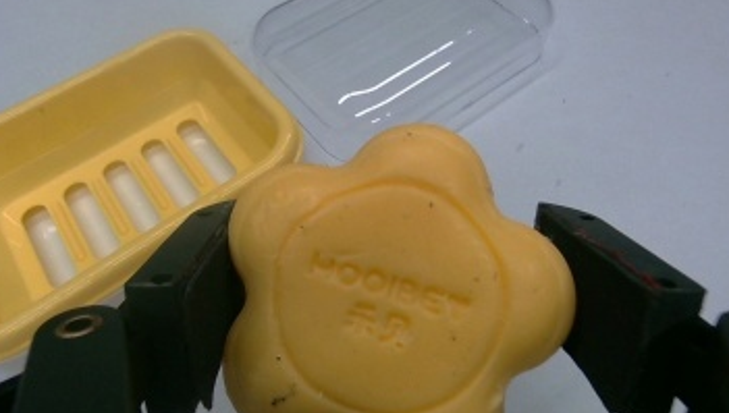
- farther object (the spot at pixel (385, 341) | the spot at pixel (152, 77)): The spot at pixel (152, 77).
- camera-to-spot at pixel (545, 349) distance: 7 cm.
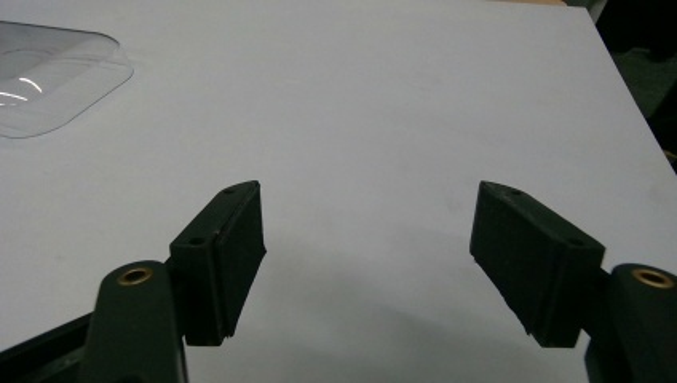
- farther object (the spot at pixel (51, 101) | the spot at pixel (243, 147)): The spot at pixel (51, 101).
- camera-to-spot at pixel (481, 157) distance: 18 cm.
